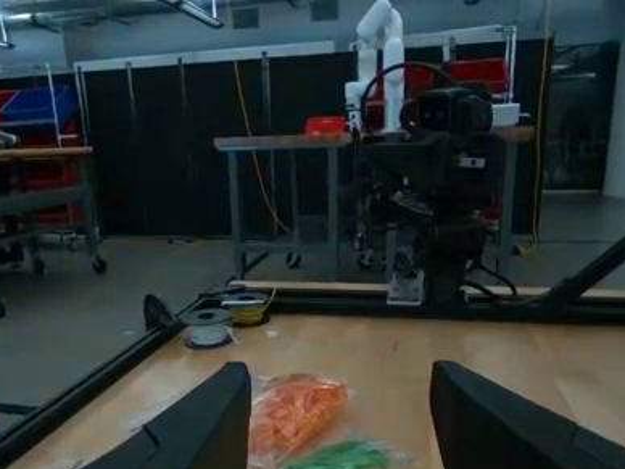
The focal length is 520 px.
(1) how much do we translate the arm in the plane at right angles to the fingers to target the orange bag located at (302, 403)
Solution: Left 0.4in and down 7.7in.
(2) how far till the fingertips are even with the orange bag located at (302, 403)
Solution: 12.2in.
